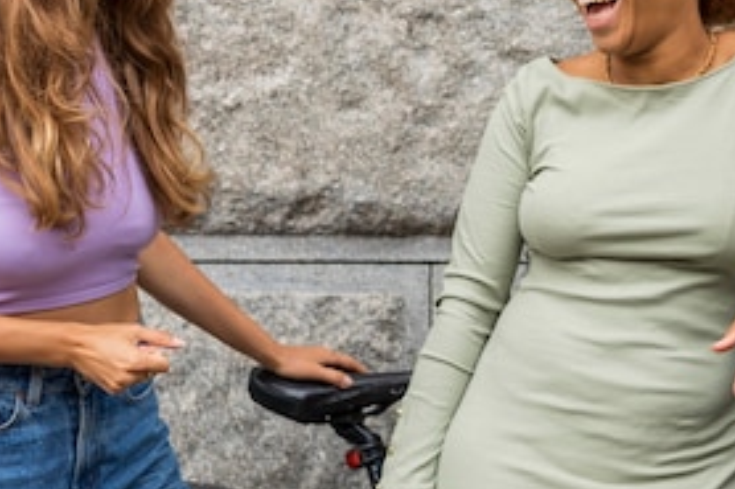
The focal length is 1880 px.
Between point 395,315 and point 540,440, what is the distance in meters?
0.80

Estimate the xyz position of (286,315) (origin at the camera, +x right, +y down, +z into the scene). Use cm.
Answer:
(-15, 13, 356)

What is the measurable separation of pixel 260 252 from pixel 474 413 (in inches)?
34.1

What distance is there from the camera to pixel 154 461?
8.80 ft

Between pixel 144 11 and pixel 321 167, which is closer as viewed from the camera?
pixel 144 11

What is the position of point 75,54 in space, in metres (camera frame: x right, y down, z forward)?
(-0.38, -0.25, 2.50)

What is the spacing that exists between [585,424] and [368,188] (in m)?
0.91

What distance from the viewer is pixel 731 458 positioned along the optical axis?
2798mm

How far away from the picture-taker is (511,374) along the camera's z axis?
9.21 feet

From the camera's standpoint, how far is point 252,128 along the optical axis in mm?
3532

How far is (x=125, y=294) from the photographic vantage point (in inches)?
105

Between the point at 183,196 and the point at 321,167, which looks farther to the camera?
the point at 321,167

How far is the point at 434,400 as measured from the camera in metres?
2.87

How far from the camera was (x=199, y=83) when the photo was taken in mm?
3533

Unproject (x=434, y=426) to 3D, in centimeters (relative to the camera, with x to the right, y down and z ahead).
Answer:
(10, 28, 286)

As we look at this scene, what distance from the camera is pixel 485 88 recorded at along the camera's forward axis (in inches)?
137

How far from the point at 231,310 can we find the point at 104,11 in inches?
21.1

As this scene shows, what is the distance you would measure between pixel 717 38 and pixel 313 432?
1.19 metres

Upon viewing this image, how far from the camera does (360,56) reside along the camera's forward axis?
349cm

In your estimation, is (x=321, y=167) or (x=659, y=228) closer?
(x=659, y=228)

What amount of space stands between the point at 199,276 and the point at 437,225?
0.68m
